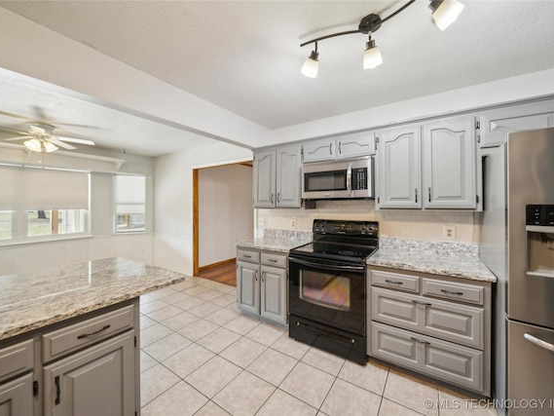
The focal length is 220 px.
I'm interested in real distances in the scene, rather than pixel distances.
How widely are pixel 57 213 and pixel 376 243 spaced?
5.29 meters

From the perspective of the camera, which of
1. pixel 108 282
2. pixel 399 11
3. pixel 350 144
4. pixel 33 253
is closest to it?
pixel 399 11

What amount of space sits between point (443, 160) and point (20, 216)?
5780 mm

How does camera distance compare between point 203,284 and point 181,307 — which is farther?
point 203,284

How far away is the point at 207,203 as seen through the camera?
15.8 feet

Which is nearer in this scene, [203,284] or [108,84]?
[108,84]

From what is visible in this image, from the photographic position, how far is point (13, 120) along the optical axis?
3.12m

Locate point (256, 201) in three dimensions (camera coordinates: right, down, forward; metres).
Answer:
(-0.26, -0.09, 3.07)

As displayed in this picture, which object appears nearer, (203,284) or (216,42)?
(216,42)

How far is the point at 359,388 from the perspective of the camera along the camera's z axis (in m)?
1.68

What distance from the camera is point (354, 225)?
2.50m

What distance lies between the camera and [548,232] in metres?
1.10

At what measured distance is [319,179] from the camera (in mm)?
2476

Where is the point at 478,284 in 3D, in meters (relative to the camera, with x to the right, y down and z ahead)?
(1.40, 0.53, 1.46)

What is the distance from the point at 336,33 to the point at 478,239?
2063 millimetres

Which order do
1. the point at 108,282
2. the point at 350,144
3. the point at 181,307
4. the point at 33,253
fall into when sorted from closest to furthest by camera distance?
the point at 108,282
the point at 350,144
the point at 181,307
the point at 33,253

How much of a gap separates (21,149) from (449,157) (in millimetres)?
5543

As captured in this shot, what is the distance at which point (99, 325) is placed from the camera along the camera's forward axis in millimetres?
1215

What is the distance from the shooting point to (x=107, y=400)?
127 cm

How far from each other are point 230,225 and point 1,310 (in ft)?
13.9

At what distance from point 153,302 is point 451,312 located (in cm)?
359

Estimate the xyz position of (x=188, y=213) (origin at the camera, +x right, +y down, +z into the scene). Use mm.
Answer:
(-1713, 117, 4490)

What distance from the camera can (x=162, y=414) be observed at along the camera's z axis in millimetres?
1565
